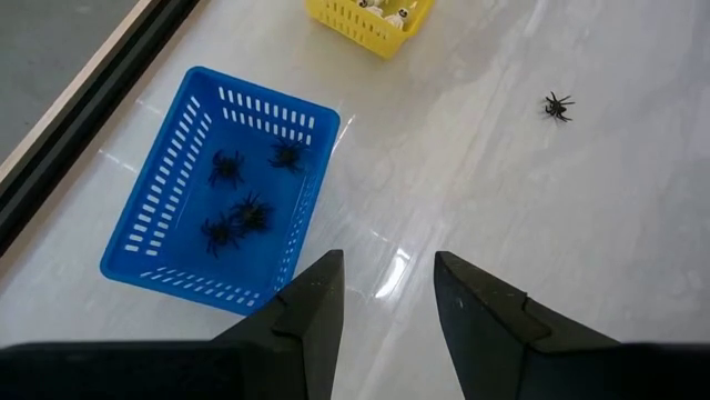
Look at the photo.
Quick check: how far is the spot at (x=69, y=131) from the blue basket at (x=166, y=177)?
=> I get 9.3 centimetres.
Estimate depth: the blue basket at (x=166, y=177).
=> Close to 25.5 centimetres.
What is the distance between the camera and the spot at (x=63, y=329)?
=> Its depth is about 25.7 centimetres.
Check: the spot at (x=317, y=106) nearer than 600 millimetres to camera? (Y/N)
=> Y.
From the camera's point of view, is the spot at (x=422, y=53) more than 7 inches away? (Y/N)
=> Y.
